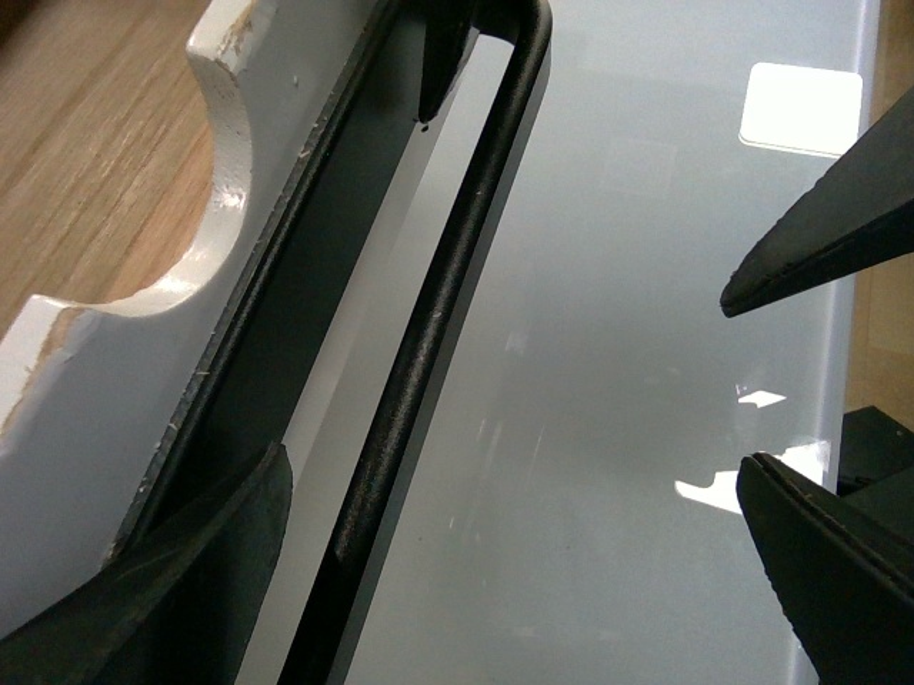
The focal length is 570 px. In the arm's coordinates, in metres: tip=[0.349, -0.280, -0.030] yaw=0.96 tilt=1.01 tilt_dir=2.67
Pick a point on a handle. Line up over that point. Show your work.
Handle: at (427, 358)
Where the gripper would land: (547, 567)
Error right in the image ≈ -0.012 m
Error up in the image ≈ 0.016 m
Image right, in the arm's axes = (cos(yaw), sin(yaw)) = (cos(0.96), sin(0.96)) = (0.574, 0.819)
Image up, in the arm's axes = (-sin(yaw), cos(yaw)) = (-0.819, 0.574)
Move = error right * image right + error up * image up = -0.012 * (0.574, 0.819) + 0.016 * (-0.819, 0.574) = (-0.020, -0.001) m
Goal = tip + move = (0.349, -0.280) + (-0.020, -0.001) = (0.329, -0.281) m
Distance to move = sqrt((-0.020)^2 + (-0.001)^2) = 0.02002 m
Lined up before the move (within 0.02 m)? 0.02002 >= 0.02, so no
